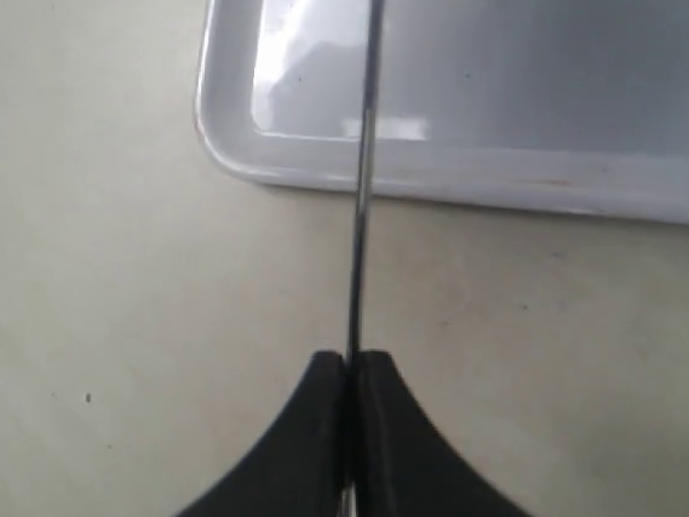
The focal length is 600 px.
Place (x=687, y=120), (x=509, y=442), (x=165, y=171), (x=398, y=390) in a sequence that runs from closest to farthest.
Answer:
(x=398, y=390) < (x=687, y=120) < (x=509, y=442) < (x=165, y=171)

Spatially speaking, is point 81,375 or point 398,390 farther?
point 81,375

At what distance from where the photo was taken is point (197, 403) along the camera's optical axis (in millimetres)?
236

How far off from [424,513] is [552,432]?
0.124 meters

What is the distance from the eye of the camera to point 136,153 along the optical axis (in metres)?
0.258

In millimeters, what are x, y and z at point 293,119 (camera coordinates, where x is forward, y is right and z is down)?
(219, -19, -52)

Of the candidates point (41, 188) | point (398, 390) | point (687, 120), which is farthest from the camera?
point (41, 188)

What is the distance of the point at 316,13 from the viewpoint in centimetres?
21.7

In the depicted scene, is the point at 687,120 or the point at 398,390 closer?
the point at 398,390

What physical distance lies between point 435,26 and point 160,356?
16.4cm

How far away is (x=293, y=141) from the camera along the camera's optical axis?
218 mm

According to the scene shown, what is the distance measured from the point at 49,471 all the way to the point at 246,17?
0.212 m

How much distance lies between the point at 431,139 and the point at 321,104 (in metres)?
0.045

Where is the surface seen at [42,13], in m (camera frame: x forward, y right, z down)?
(0.291, -0.146, -0.119)

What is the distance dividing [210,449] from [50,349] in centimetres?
9.7

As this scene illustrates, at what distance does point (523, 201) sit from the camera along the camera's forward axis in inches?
6.86

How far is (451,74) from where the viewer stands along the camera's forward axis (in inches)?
7.59

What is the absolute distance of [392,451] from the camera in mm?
82

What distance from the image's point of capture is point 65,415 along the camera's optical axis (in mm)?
268

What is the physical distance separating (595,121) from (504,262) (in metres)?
0.049

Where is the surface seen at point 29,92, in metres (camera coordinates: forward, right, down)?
(0.291, -0.152, -0.080)

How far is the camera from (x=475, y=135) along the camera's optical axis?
0.617 ft

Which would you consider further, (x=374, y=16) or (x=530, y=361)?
(x=374, y=16)
